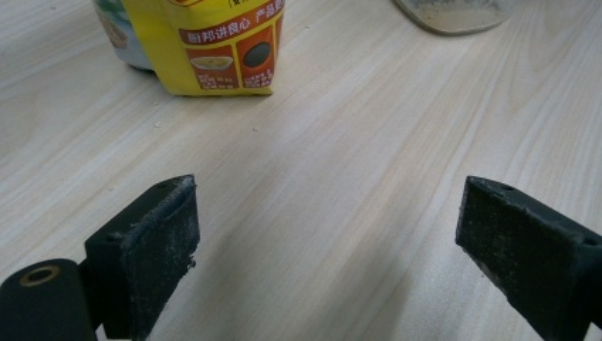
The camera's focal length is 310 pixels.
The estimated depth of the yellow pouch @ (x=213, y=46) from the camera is 11 cm.
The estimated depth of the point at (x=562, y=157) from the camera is 15 cm.
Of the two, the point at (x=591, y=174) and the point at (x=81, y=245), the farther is the point at (x=591, y=174).
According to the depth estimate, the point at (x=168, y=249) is 7 cm from the camera.
